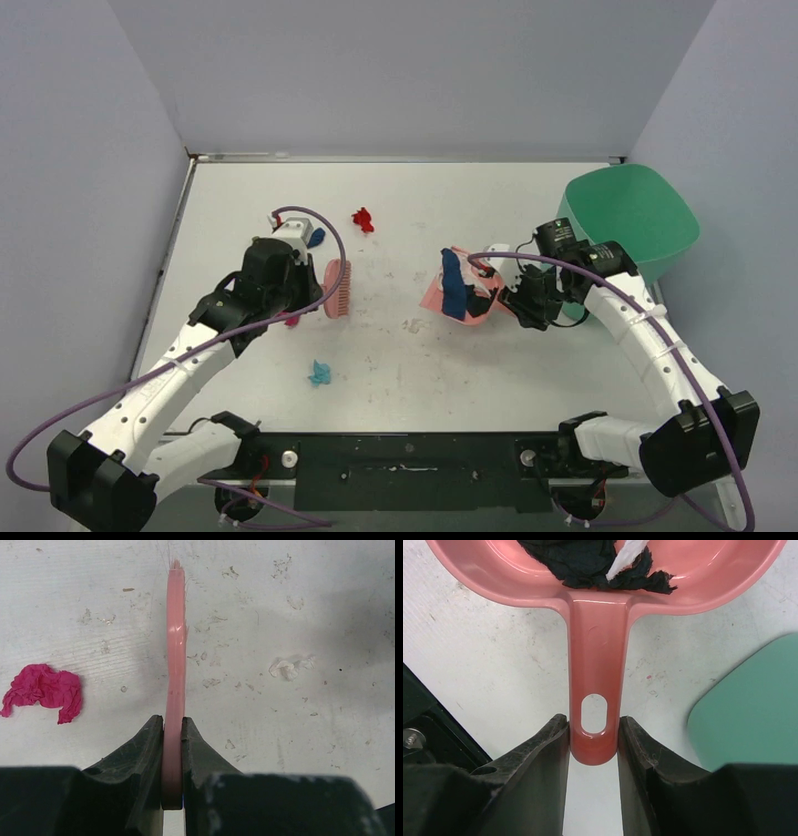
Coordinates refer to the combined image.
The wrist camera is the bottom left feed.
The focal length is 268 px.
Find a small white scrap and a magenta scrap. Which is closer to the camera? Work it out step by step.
Small white scrap: at (289, 666), depth ~ 33.9 cm
Magenta scrap: at (43, 691), depth ~ 27.0 cm
Depths: 27.0 < 33.9
Answer: magenta scrap
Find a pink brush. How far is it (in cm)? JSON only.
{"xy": [175, 638], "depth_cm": 15.0}
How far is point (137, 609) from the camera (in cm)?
29.8
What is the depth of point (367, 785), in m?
0.370
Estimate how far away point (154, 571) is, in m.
0.300
